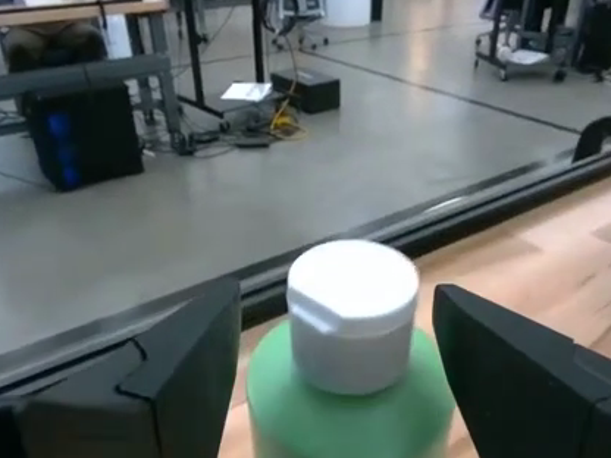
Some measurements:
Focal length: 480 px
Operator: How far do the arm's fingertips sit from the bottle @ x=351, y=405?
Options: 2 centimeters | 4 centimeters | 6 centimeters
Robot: 2 centimeters
